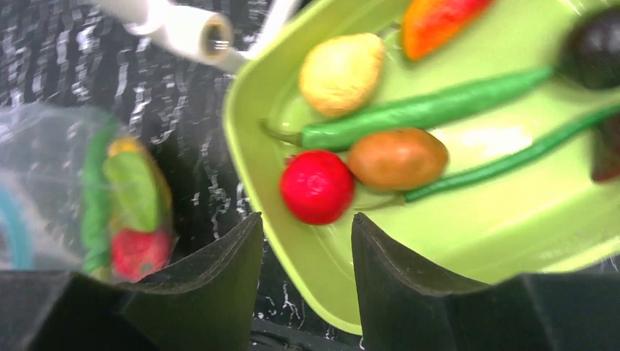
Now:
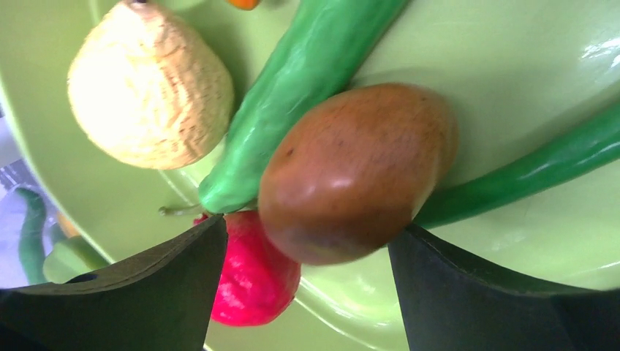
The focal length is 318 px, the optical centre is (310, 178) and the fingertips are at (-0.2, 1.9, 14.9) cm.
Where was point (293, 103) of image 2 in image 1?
[412, 118]
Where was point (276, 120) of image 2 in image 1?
[398, 119]
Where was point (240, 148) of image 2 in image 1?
[368, 119]
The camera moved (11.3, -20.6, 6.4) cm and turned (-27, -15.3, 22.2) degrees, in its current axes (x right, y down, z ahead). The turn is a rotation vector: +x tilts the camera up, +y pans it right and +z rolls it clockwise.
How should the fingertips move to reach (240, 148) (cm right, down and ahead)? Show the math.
In image 1: (368, 119)
Lens distortion: small
Corrected for the turn = (368, 119) rotated by (27, 15.3, -22.2) degrees = (417, -126)
Shift in y = -126 - 148 = -274 px
Pixels from centre = -126 - 178 = -304 px
Depth = (focal length * move down - pixels from centre * move ahead) / shift = (318 * (-20.6) - (-304) * 6.4) / (-274) = (-6550.8 - (-1945.6)) / (-274) = -4605.2 / (-274) = 16.8 cm
Right of the camera = (x - centre x) * depth / focal length = (240 - 310) * 16.8 / 318 = -3.7 cm
Down from the camera = (y - centre y) * depth / focal length = (148 - 178) * 16.8 / 318 = -1.6 cm
From the fingertips = (right, down, depth) - fingertips = (-3.7, -1.6, 16.8) - (-0.2, 1.9, 14.9) = (-3.5, -3.5, 1.9) cm
Between the fingers? no
